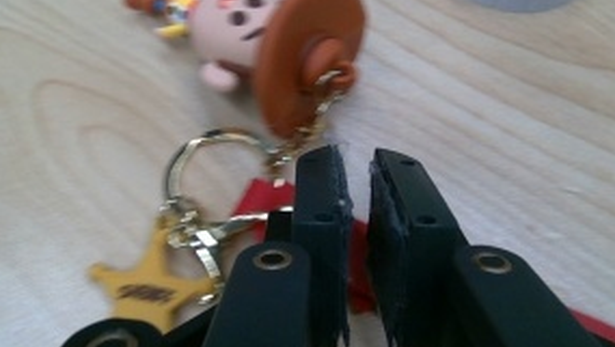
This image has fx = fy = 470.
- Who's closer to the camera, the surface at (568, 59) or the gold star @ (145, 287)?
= gold star @ (145, 287)
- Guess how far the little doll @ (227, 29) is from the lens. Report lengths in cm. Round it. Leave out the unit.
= 12
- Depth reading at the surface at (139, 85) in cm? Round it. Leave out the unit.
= 14
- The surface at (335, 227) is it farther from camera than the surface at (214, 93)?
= No
